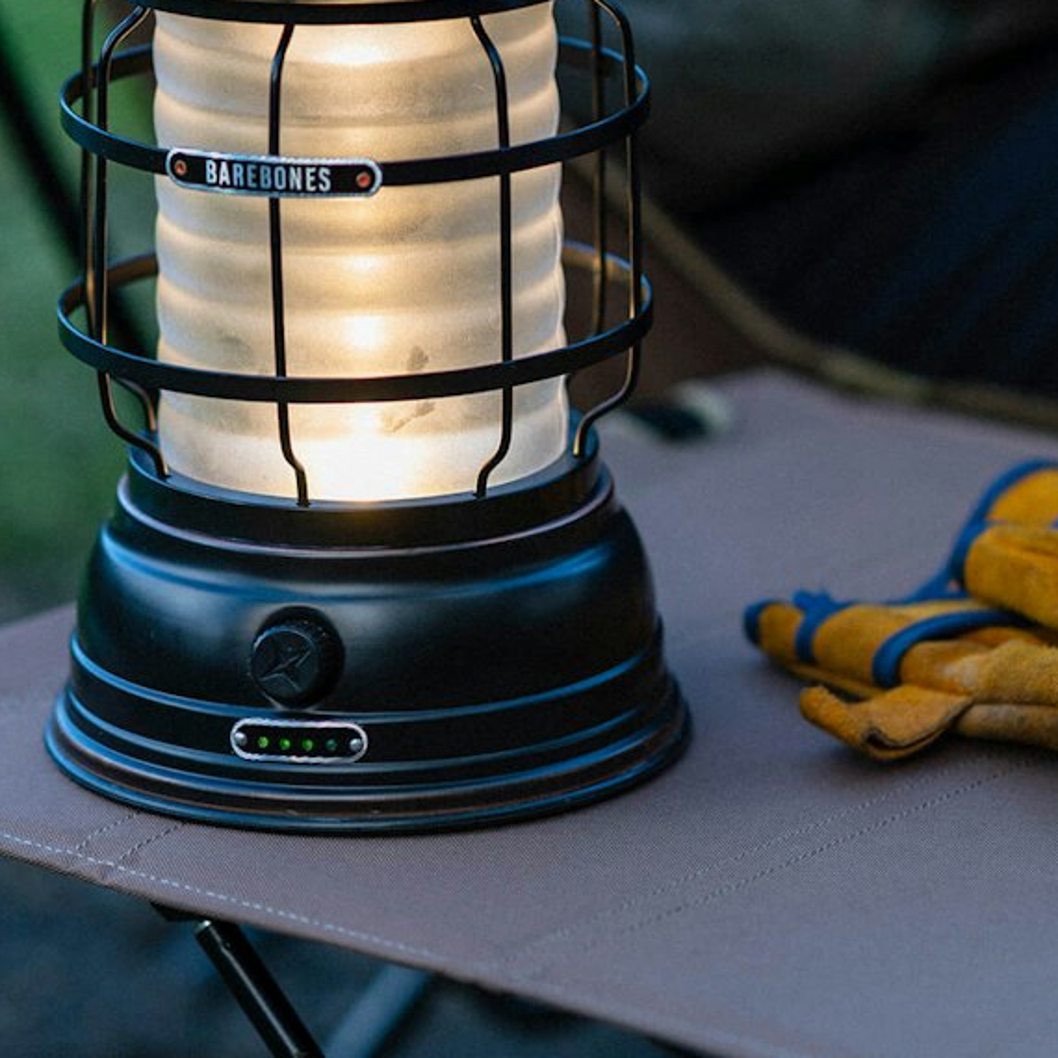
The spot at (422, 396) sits 92.3 cm from the camera.
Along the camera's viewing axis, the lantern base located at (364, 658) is 92.7 cm out.
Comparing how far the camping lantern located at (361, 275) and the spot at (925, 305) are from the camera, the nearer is the camping lantern located at (361, 275).
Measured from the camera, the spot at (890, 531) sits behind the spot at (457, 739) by 17.9 cm.
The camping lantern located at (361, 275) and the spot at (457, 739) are 10.3 cm apart.
